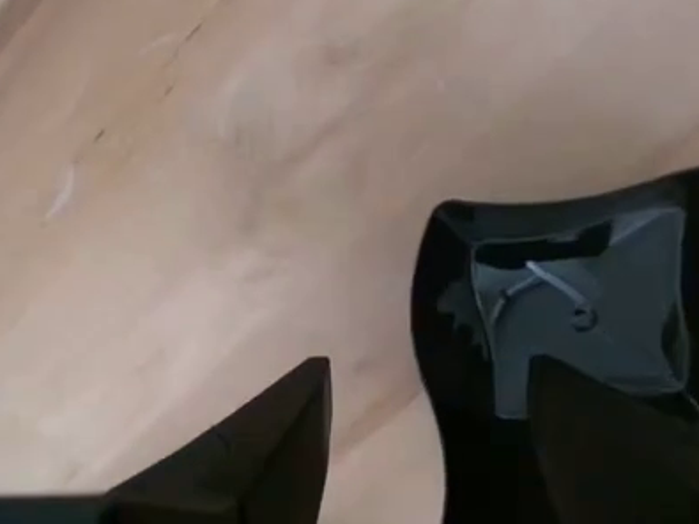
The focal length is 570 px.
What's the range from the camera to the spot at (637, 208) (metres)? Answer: 0.121 m
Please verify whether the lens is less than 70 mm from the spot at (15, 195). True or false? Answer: false
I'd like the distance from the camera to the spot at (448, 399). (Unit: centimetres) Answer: 12.7 cm
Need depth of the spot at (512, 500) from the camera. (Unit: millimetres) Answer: 130 mm
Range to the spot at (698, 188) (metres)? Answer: 0.117 m
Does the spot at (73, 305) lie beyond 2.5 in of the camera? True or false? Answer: true
